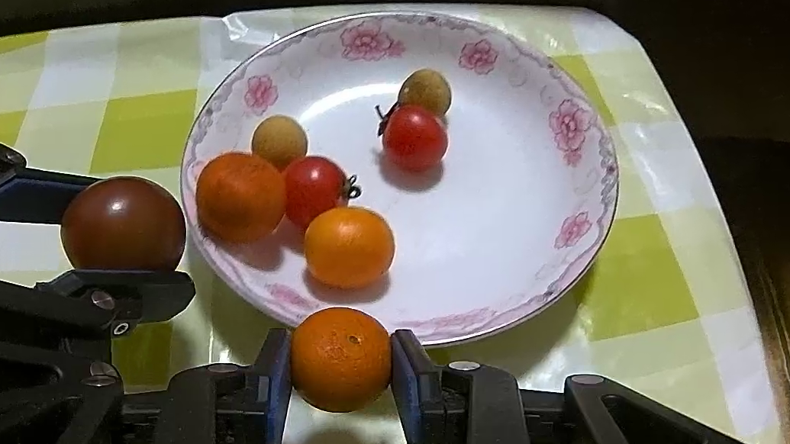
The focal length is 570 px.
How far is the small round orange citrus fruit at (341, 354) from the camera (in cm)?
14.1
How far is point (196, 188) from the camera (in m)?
0.210
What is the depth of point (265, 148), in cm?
24.4
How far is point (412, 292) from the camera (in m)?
0.217
